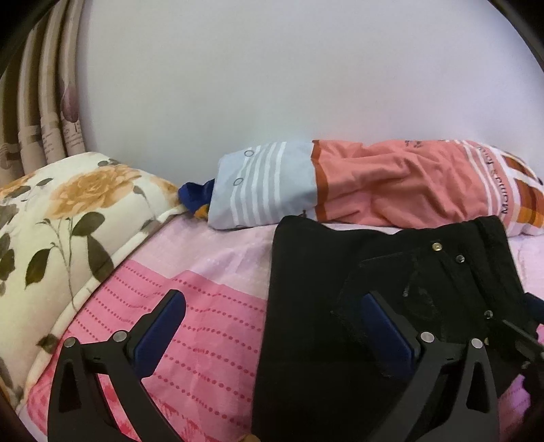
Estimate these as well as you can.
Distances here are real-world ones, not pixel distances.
The estimated distance from pixel (312, 309) to pixel (264, 275) is 7.3 cm.
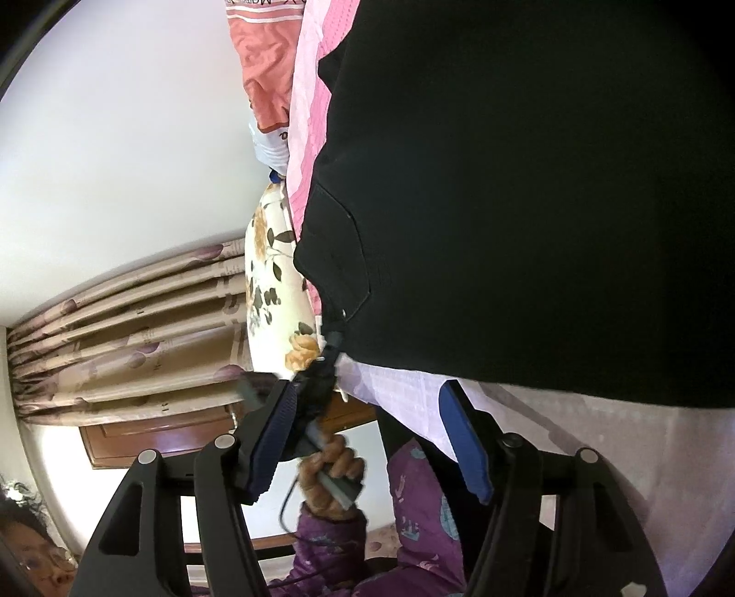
The estimated distance from pixel (257, 530) to pixel (169, 432) is 63.7 cm.
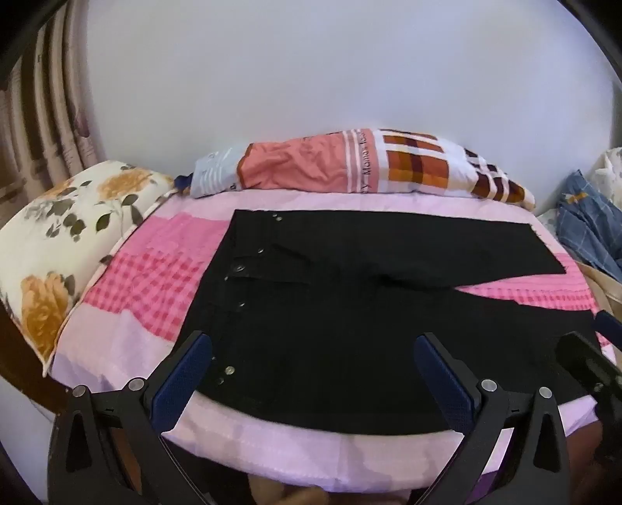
The estimated distance from pixel (335, 114) to pixel (258, 443) is 69.1 cm.
